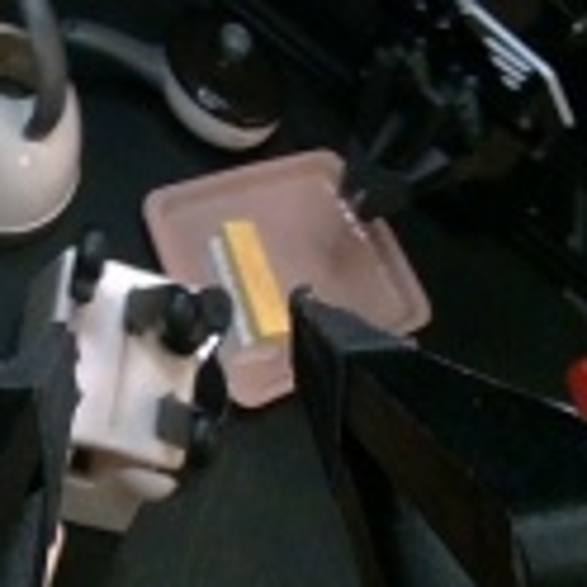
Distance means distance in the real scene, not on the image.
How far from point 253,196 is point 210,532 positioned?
214 mm

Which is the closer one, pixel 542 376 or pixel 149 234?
pixel 149 234

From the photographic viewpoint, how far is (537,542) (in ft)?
0.259

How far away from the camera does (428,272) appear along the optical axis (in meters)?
0.623

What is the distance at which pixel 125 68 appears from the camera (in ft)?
1.815

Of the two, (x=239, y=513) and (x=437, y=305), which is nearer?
(x=239, y=513)

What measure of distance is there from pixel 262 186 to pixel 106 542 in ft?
0.850

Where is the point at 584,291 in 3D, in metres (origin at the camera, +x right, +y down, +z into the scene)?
(0.252, -0.003, 0.700)

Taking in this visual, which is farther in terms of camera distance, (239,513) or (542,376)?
(542,376)

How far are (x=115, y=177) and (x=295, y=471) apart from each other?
0.199 meters

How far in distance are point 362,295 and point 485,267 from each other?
0.462 ft

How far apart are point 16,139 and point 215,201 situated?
0.165 metres

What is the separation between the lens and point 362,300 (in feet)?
1.881

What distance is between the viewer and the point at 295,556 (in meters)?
0.450

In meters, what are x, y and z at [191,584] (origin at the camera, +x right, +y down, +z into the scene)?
(-0.056, 0.119, 0.410)

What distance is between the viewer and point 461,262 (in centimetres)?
65.1

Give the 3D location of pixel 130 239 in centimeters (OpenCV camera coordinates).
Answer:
(-11.3, -2.8, 50.3)

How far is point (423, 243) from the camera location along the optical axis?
2.095ft

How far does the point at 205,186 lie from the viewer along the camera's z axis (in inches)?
21.60

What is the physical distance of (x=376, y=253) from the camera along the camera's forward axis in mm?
606

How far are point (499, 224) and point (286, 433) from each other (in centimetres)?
28.9
